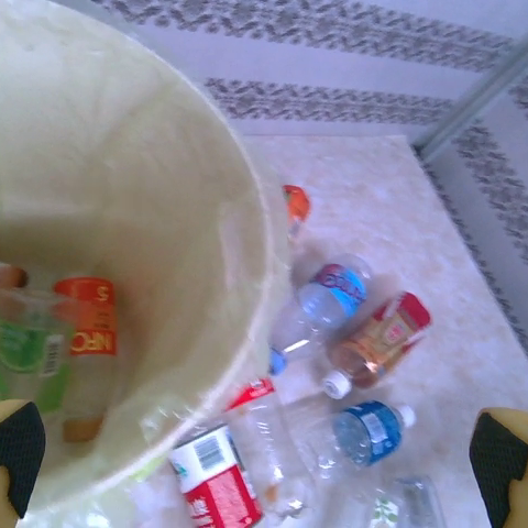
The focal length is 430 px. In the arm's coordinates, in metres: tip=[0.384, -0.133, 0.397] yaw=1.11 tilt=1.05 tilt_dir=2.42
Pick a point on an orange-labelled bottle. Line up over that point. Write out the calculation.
Orange-labelled bottle: at (87, 330)
Going straight down, the gripper lands at: (163, 467)
Gap right in the picture ≈ -0.031 m
Gap up in the picture ≈ 0.134 m
Picture right, in the arm's axes = (cos(yaw), sin(yaw)) = (cos(1.11), sin(1.11)) = (0.445, 0.896)
Picture up, in the arm's axes = (-sin(yaw), cos(yaw)) = (-0.896, 0.445)
Move = gap right × picture right + gap up × picture up = -0.031 × (0.445, 0.896) + 0.134 × (-0.896, 0.445) = (-0.134, 0.032) m
Target = tip + move = (0.384, -0.133) + (-0.134, 0.032) = (0.250, -0.101) m
Length of the move = √((-0.134)² + 0.032²) = 0.138 m
Already lined up (within 0.02 m)? 0.138 ≥ 0.02, so no
